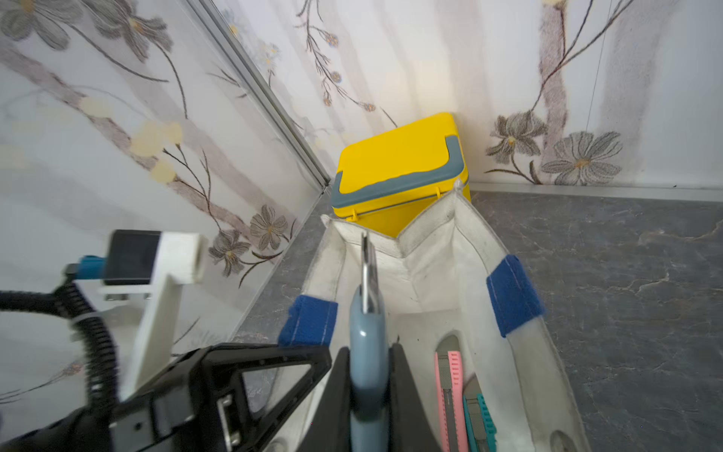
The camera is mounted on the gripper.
As the crow flies, the spot at pixel (364, 95) to the open pouch at (430, 251) is 35.1 centimetres.
The scene depth at the pink cutter at (450, 394) is 28.7 centimetres.
From where the picture was taken, the open pouch at (430, 251) is about 25.6 centimetres away.
